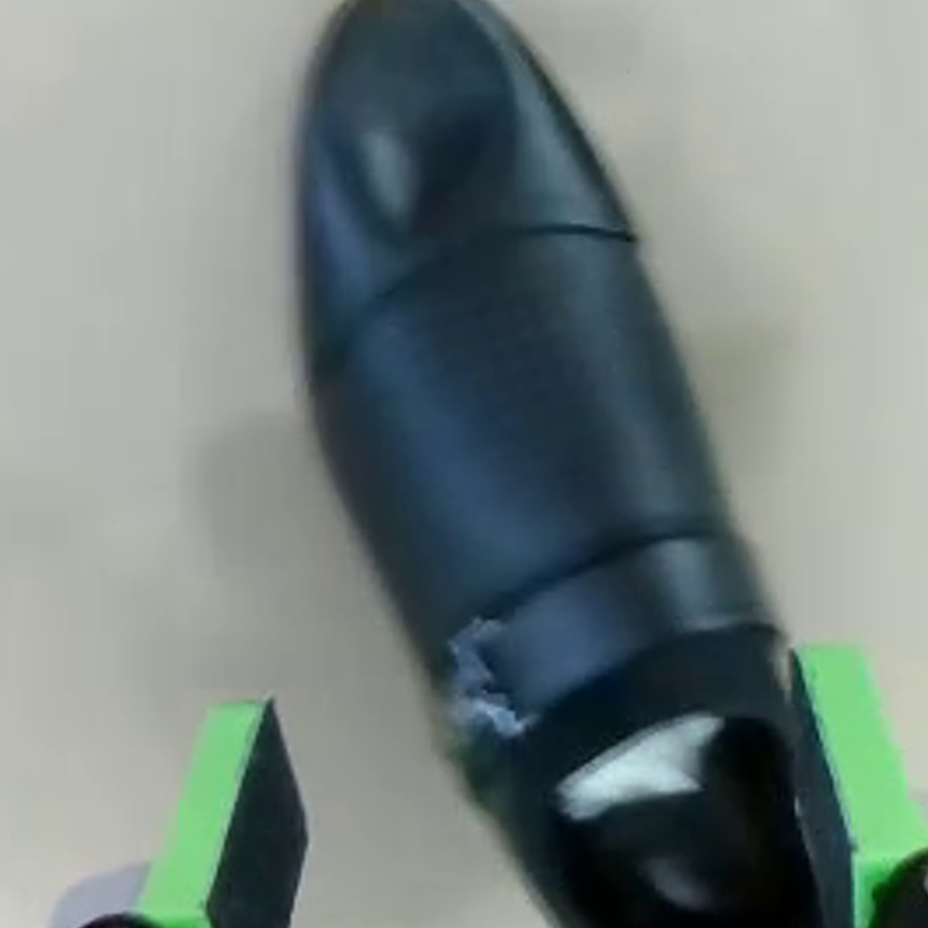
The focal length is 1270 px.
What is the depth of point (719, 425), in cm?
34.2
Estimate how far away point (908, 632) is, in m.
0.362
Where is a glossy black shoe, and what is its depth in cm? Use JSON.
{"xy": [502, 404], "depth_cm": 27.8}
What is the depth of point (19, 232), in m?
0.307
